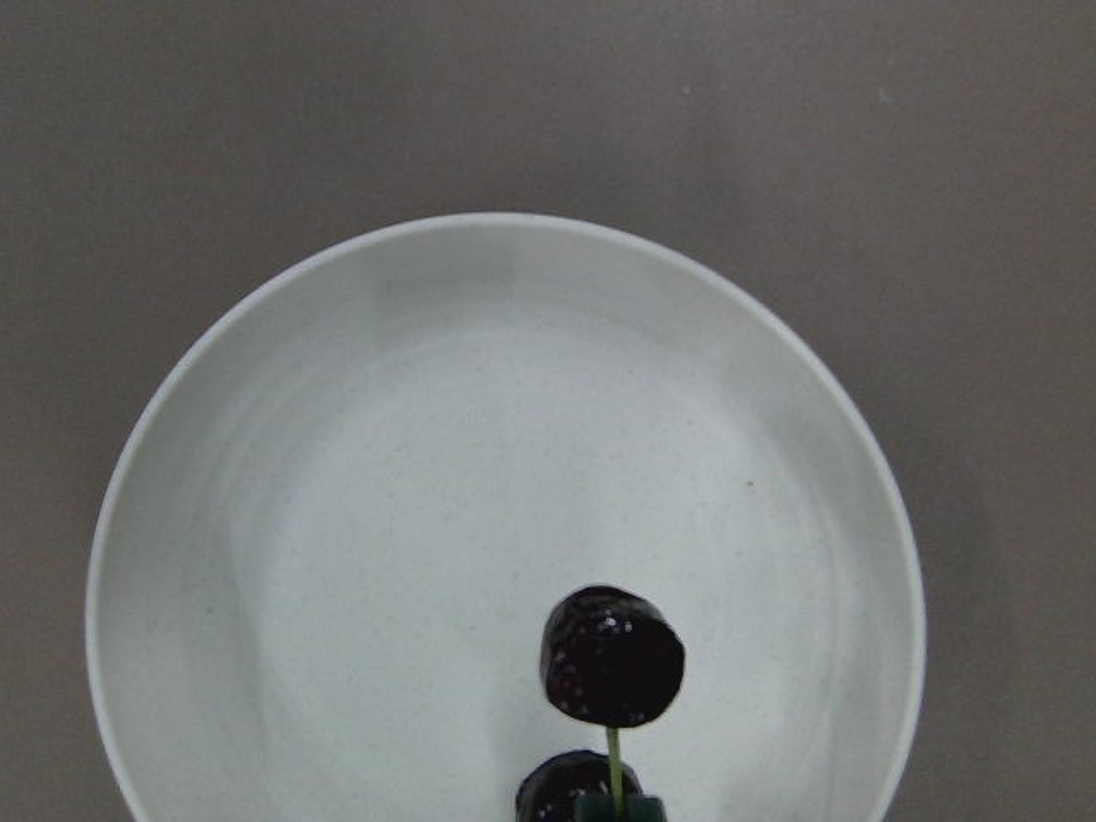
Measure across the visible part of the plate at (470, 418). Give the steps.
True span ~ 18.9 cm
Edges: (100, 518), (905, 518)
Span in the image = 905 - 100 = 805 px
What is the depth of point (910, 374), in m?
0.21
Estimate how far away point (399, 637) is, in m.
0.21
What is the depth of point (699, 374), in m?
0.20
